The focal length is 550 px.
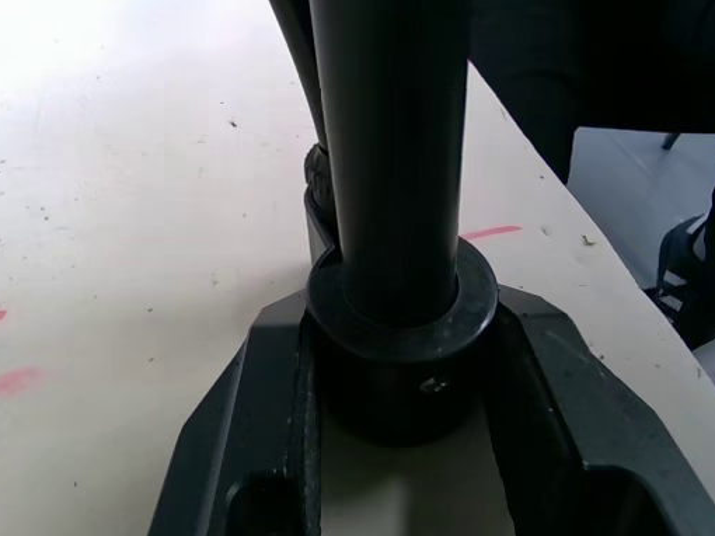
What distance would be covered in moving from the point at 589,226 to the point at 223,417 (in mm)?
102

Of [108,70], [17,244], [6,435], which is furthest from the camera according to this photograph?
[108,70]

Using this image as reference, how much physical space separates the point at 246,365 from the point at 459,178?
3.6 cm

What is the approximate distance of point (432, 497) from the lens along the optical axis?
3.54 inches

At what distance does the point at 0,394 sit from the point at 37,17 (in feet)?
0.612

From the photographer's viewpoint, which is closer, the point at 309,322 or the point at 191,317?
the point at 309,322

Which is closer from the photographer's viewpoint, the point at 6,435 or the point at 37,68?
the point at 6,435

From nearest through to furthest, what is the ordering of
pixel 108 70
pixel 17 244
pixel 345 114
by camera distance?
pixel 345 114 < pixel 17 244 < pixel 108 70

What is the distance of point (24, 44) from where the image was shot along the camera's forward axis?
0.665 ft

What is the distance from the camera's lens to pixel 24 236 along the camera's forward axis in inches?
5.19

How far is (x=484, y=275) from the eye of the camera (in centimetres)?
8.2

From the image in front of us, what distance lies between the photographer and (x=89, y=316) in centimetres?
11.5

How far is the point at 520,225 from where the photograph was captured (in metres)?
0.134

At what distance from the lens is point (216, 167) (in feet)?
0.486

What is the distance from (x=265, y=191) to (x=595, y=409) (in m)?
0.099

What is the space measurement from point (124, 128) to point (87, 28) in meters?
0.083

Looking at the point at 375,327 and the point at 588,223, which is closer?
the point at 375,327

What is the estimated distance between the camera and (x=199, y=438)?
0.064 meters

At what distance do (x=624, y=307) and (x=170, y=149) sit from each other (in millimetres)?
124

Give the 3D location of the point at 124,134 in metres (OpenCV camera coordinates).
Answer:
(-0.070, -0.040, 0.161)

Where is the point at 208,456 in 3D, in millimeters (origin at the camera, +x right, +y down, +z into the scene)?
(-17, 21, 62)

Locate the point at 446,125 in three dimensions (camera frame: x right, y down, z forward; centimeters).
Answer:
(1.0, -1.6, 6.1)

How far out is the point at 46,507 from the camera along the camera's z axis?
89 mm
